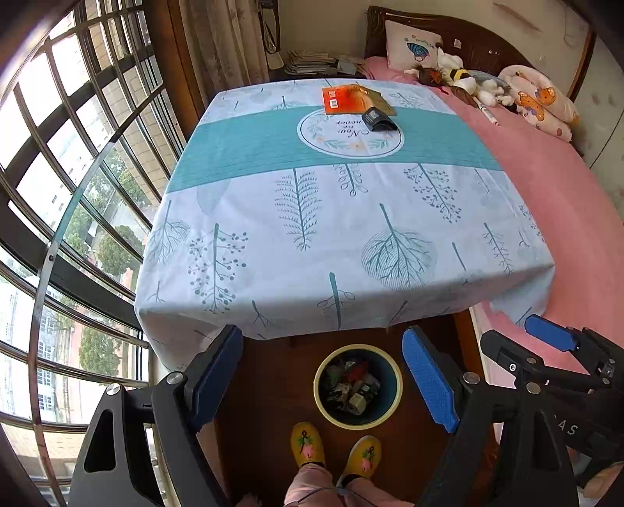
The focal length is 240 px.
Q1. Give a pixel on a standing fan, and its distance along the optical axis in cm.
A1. This image doesn't seem to have a standing fan in it.

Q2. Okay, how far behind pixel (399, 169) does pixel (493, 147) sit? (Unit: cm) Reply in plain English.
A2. Along the viewing axis, pixel (493, 147) lies beyond pixel (399, 169) by 29.5 centimetres.

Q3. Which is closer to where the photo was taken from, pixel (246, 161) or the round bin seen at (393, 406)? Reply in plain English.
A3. When pixel (246, 161) and the round bin seen at (393, 406) are compared by distance to the camera, the closer is pixel (246, 161).

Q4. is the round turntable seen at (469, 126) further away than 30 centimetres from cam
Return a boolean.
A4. I can't see the round turntable here.

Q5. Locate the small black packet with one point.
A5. (378, 120)

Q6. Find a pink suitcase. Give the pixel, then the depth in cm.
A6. I can't tell, because I don't see any pink suitcase.

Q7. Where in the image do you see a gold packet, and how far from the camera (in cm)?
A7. (380, 100), 45.1 centimetres

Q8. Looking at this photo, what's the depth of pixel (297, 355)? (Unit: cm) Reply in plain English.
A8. The z-distance from the camera to pixel (297, 355) is 83.4 centimetres.

